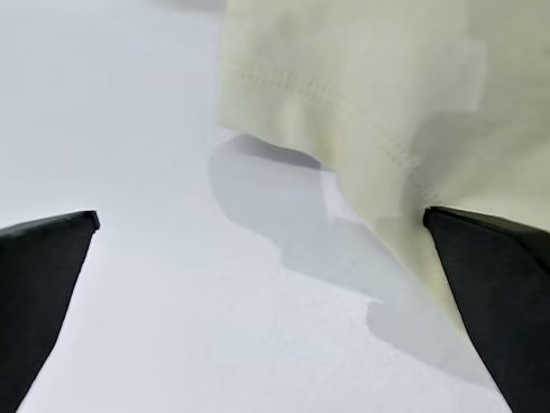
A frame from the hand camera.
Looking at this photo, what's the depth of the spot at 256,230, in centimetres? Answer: Approx. 13.6 cm.
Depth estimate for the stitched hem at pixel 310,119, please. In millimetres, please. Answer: Approx. 107 mm.
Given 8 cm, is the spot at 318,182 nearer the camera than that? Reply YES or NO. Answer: NO.
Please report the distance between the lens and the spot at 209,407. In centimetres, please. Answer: Approx. 13.3 cm.
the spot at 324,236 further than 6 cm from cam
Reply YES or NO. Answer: YES.
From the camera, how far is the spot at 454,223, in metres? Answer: Approx. 0.083 m.
